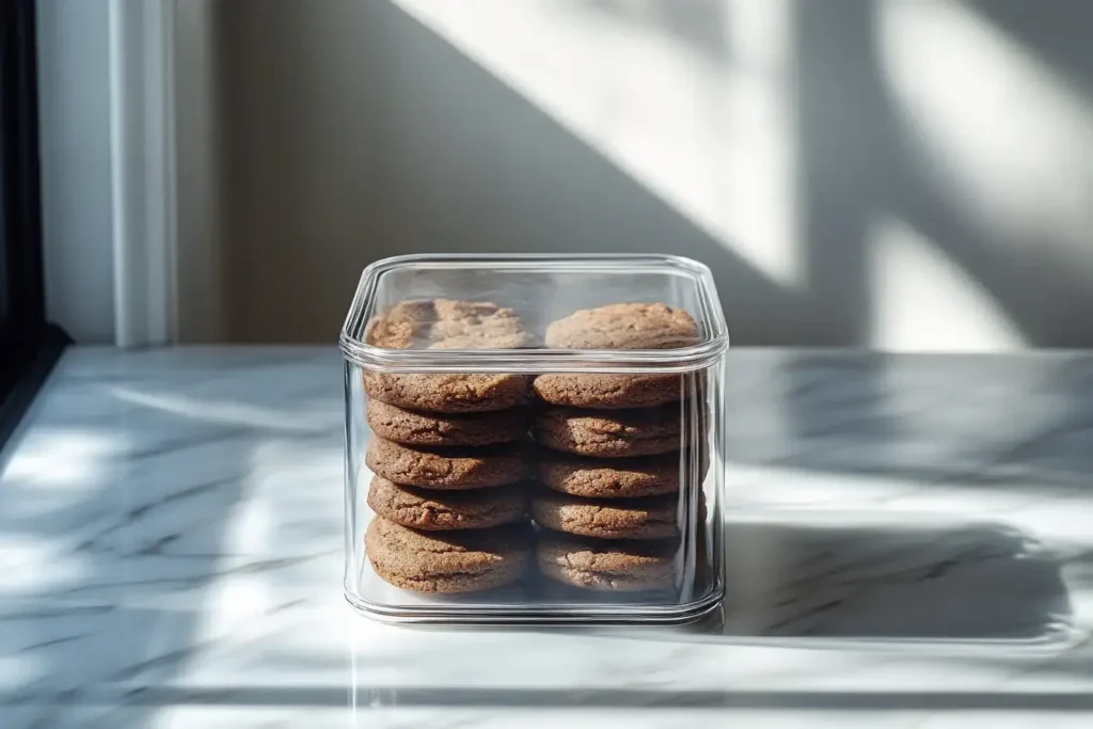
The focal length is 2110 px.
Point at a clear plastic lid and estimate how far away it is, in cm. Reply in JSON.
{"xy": [537, 307], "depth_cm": 92.7}
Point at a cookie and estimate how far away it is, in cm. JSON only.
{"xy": [447, 557], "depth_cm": 85.6}
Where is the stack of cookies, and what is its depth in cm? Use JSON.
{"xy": [447, 455], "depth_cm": 84.5}
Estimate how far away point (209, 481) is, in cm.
103.6
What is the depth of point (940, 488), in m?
1.043
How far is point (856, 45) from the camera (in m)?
1.377
